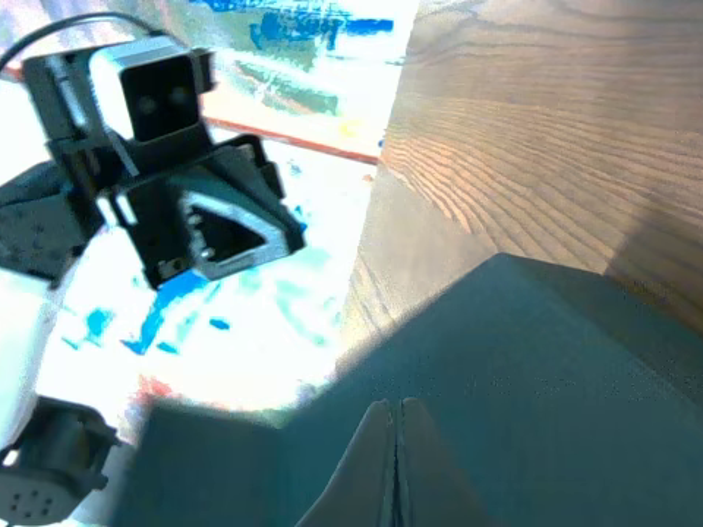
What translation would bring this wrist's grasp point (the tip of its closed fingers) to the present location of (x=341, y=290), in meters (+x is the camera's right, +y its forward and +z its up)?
(-0.031, 1.253, -0.041)

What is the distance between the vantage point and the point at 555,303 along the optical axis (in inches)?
9.01

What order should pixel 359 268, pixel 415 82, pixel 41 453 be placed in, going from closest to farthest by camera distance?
pixel 41 453, pixel 415 82, pixel 359 268

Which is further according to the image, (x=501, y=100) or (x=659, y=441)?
(x=501, y=100)

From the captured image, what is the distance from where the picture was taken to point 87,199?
13.34 inches

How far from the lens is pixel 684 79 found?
0.263m

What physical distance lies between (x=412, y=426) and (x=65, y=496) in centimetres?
46.1

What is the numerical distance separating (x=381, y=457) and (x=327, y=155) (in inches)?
47.16

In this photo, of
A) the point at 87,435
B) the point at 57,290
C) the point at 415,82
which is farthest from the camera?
the point at 415,82

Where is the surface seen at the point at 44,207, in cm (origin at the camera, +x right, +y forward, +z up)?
(-19.7, 32.1, 3.6)

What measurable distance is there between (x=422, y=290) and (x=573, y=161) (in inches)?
11.88

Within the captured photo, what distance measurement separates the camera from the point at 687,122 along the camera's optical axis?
258 millimetres

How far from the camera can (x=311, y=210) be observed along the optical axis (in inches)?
50.12

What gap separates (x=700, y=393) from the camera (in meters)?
0.166

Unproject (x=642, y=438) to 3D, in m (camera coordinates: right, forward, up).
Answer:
(0.100, 0.156, -0.060)

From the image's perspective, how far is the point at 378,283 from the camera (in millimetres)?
836

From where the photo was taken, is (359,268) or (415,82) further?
(359,268)

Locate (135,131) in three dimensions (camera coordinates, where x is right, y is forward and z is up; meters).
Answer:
(-0.110, 0.251, 0.068)

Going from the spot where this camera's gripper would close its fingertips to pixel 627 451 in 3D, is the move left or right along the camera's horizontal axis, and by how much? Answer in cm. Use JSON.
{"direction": "right", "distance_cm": 8.7}

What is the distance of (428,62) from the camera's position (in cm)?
76.3

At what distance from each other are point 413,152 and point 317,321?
2.429ft

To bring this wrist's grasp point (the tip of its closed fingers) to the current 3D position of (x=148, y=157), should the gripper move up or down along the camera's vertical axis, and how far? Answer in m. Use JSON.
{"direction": "up", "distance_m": 0.092}

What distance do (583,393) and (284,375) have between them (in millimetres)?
1321

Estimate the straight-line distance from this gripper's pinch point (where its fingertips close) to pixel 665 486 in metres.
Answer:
0.107

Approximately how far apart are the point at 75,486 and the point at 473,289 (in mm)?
397

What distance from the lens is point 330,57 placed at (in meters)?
1.137

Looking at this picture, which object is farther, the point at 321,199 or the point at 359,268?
the point at 321,199
